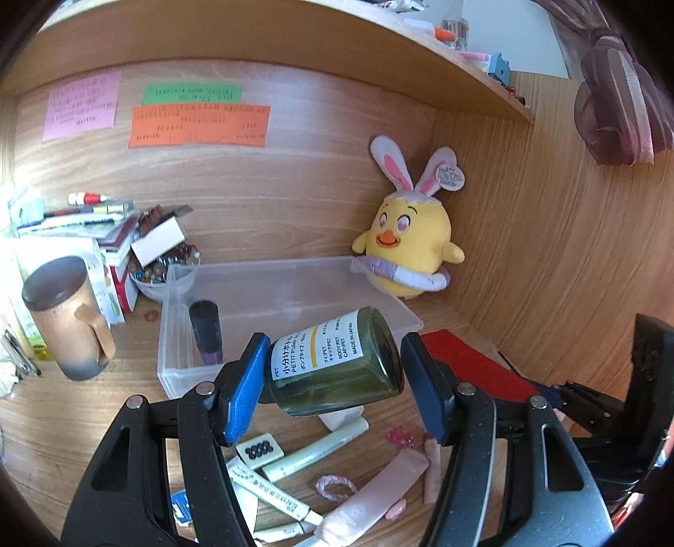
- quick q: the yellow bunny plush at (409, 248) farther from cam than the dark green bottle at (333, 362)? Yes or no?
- yes
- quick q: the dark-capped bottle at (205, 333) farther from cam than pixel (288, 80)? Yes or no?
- no
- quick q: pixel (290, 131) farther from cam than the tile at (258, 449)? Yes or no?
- yes
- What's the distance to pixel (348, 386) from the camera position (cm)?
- 9.6 cm
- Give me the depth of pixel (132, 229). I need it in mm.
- 262 mm
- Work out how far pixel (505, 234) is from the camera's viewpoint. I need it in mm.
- 341 mm
